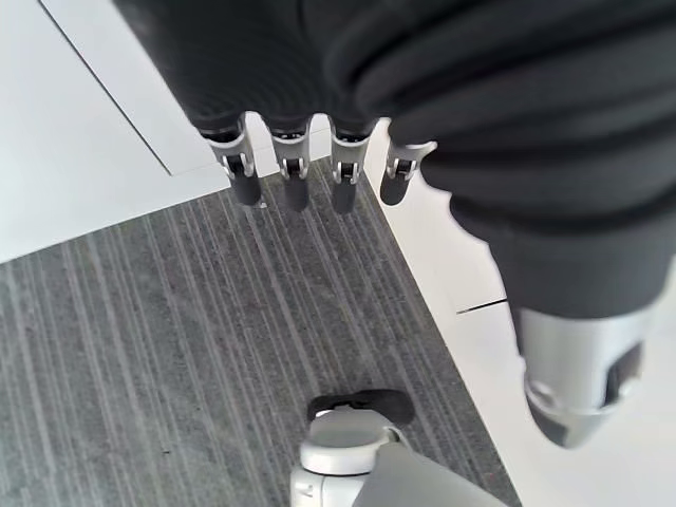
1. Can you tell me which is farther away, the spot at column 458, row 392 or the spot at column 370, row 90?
the spot at column 458, row 392
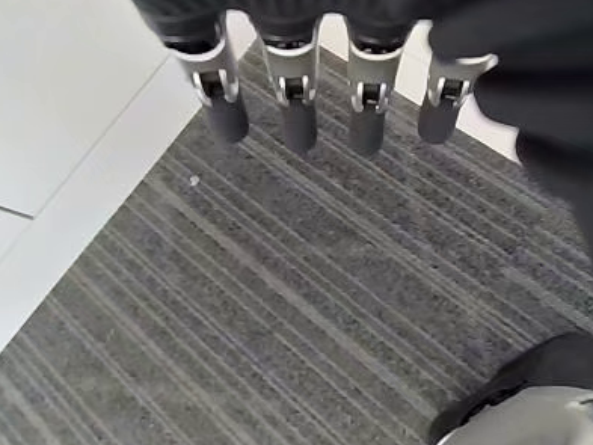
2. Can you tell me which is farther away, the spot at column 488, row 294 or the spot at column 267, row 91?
the spot at column 267, row 91
